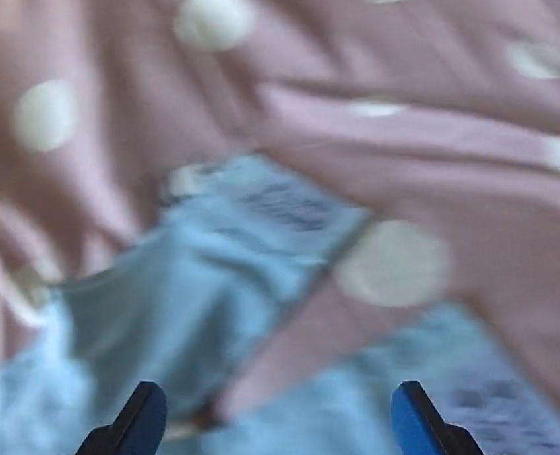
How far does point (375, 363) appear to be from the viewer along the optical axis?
22.1cm

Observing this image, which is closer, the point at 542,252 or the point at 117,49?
the point at 542,252

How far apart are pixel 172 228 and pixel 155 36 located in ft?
0.607

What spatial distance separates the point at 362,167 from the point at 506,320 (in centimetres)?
16.6

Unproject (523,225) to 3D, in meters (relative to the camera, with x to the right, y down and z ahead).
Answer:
(0.168, -0.006, 0.246)

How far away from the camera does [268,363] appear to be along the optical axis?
9.66 inches

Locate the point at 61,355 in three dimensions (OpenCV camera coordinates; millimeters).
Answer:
(-160, 88, 254)

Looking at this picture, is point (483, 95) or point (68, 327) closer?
point (68, 327)

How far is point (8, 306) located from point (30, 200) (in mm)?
105

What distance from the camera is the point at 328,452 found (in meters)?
0.195

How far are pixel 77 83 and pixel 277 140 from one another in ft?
0.647

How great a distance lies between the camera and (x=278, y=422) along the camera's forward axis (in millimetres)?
218

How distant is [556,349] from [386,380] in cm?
10.6

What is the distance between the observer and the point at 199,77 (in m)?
0.361

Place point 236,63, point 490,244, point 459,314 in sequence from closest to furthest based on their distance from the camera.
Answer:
point 459,314 < point 490,244 < point 236,63

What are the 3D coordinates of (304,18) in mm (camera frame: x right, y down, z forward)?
(23, -208, 364)

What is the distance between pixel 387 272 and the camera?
25.8 cm

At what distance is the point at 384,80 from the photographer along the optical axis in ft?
1.209

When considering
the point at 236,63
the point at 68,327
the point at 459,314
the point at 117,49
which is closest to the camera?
the point at 459,314

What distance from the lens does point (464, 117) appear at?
11.71 inches

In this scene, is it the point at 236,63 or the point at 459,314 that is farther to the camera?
the point at 236,63

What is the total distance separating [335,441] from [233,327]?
9.8 cm

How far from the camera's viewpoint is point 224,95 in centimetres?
37.0
